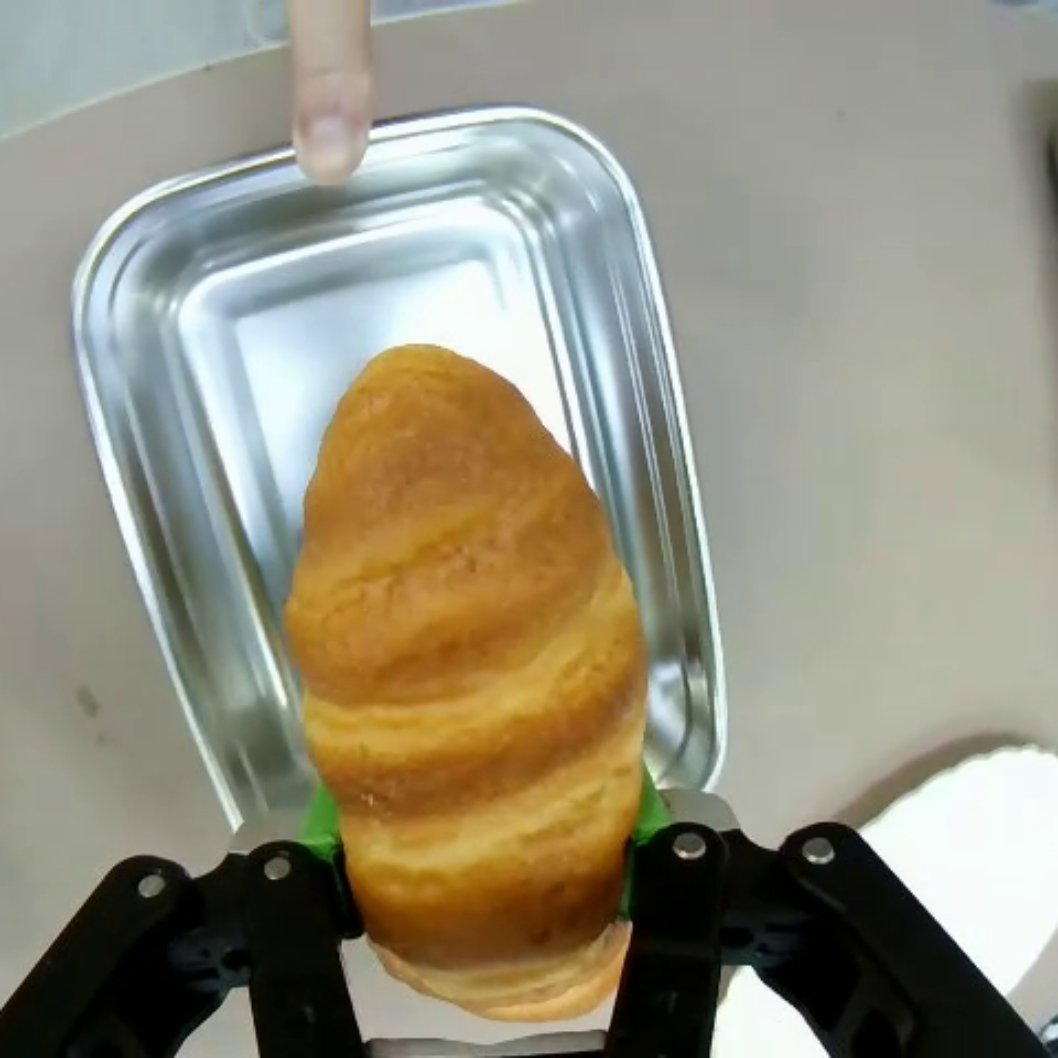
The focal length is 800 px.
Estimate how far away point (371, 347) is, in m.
0.216
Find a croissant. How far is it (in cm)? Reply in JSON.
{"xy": [463, 629], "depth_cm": 9.9}
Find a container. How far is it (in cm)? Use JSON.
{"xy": [239, 292], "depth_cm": 20.6}
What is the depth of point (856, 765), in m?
0.268
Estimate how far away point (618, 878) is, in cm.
10.9
